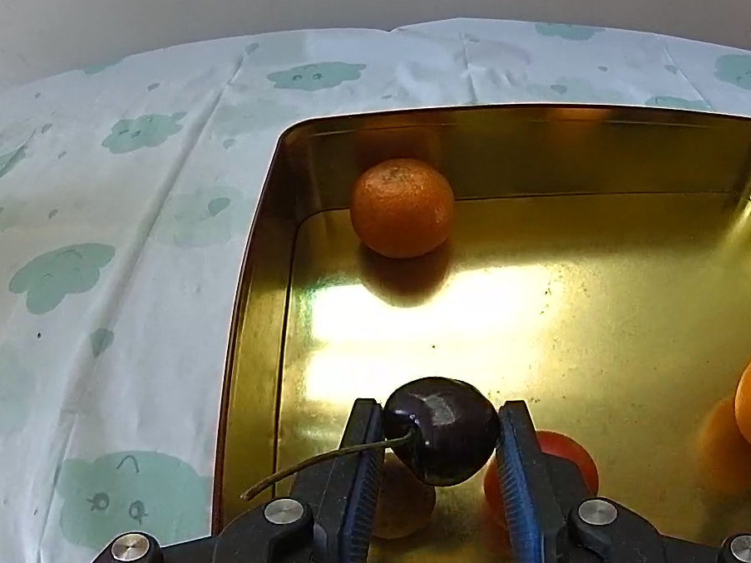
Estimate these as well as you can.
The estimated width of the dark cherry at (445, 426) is 2.3 centimetres.
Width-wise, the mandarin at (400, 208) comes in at 4.1 centimetres.
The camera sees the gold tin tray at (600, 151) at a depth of 21.8 centimetres.
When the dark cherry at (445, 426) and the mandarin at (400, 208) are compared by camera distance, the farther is the mandarin.
